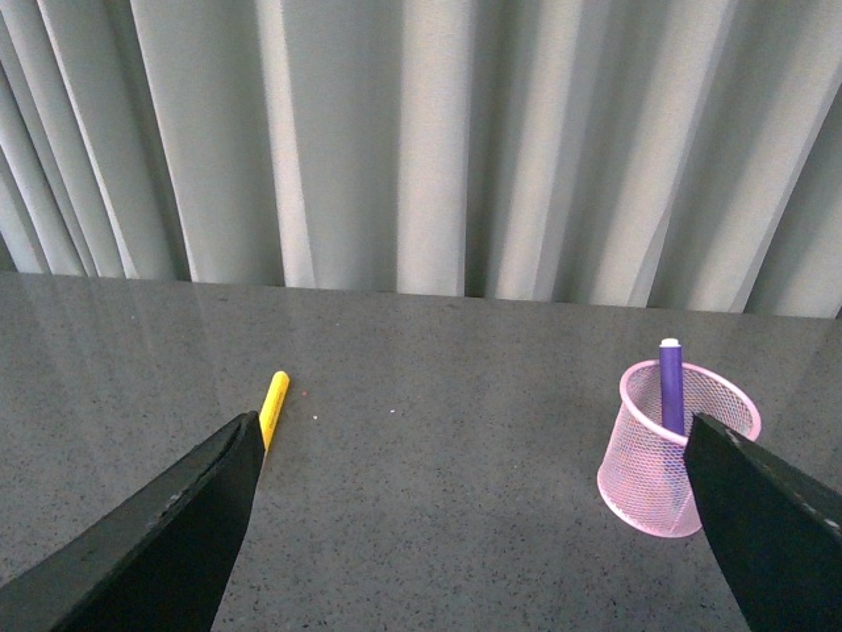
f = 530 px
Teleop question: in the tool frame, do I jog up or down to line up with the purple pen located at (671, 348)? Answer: In the gripper's frame, the vertical direction toward the purple pen located at (671, 348) is down.
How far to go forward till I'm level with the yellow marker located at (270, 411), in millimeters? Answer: 276 millimeters more.
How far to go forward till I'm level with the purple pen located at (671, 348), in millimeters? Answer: 234 millimeters more.
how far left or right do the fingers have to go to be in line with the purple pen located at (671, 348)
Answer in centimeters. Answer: Around 16.9 centimeters to the right.
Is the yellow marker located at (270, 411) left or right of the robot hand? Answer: The yellow marker located at (270, 411)? left.
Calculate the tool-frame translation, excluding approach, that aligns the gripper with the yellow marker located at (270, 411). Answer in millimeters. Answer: The gripper should go 138 millimeters to the left and 221 millimeters down.
